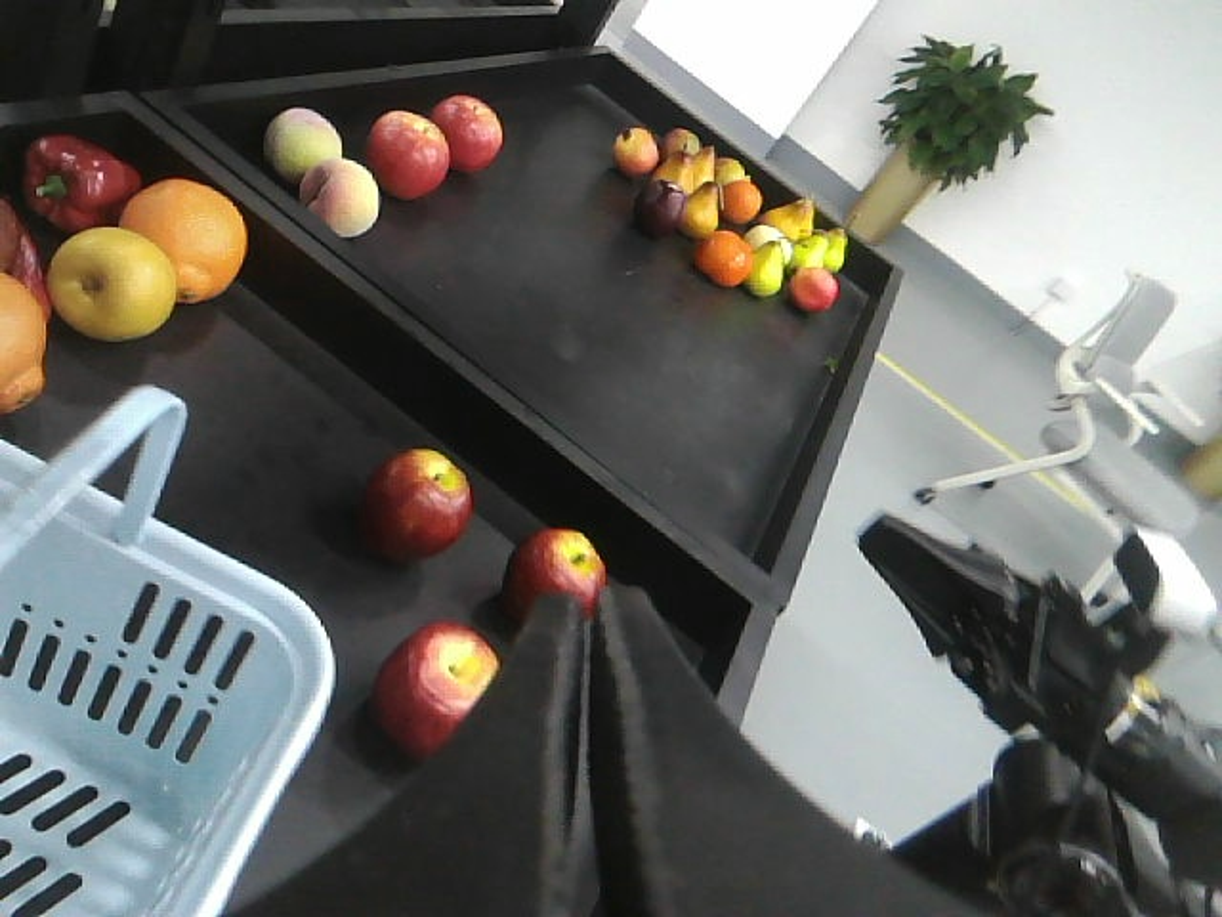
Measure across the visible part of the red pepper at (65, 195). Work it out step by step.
True span ≈ 7.0 cm
Endpoints: (48, 221), (97, 147)
Apparent span = √((97 − 48)² + (221 − 147)²) = 89 px
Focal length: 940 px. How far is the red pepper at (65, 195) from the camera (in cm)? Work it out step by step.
Distance = focal length × true span ÷ apparent span = 940 × 7.0 ÷ 89 = 73.9 cm
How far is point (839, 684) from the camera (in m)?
2.21
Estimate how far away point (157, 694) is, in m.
0.45
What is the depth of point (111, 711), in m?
0.46
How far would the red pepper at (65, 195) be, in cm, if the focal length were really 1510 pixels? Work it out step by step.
Distance = focal length × true span ÷ apparent span = 1510 × 7.0 ÷ 89 = 118.8 cm
